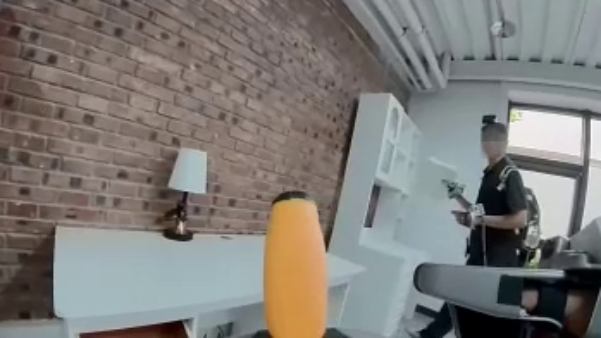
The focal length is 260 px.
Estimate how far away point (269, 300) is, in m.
0.102
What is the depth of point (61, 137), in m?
0.743
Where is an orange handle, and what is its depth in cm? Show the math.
Location: (295, 266)
Opposite edges: (266, 314), (326, 314)
Size in pixels = 326 - 266 = 60 px
Physical size ~ 2.5 cm
Depth = focal length * physical size / size in pixels = 260 * 2.5 / 60 = 10.8 cm
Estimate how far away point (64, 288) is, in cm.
46.0
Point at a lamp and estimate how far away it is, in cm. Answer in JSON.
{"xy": [192, 162], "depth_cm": 102.9}
